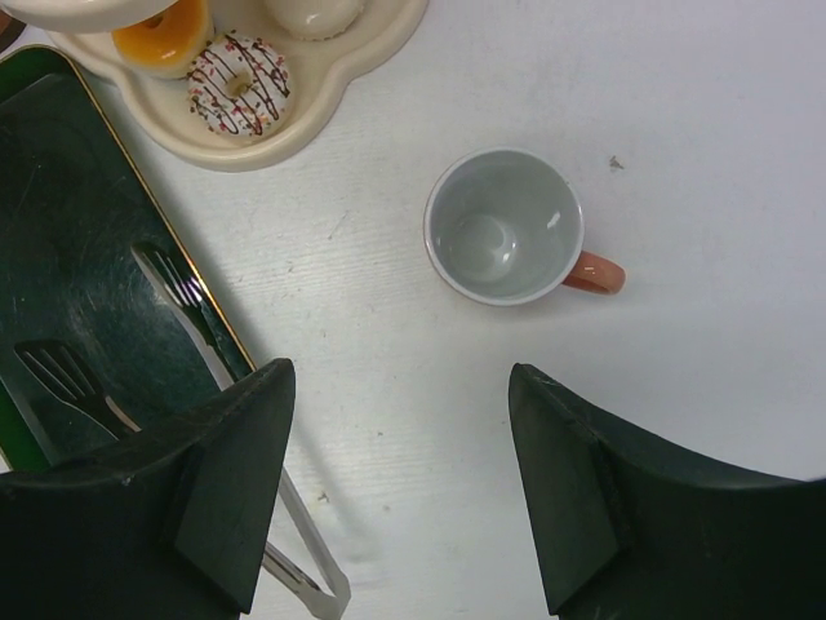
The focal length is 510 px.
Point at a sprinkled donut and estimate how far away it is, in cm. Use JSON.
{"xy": [241, 96], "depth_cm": 33.0}
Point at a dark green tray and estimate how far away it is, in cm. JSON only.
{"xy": [75, 200], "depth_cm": 36.3}
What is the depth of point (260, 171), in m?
0.363
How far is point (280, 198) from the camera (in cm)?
36.2
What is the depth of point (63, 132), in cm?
36.3
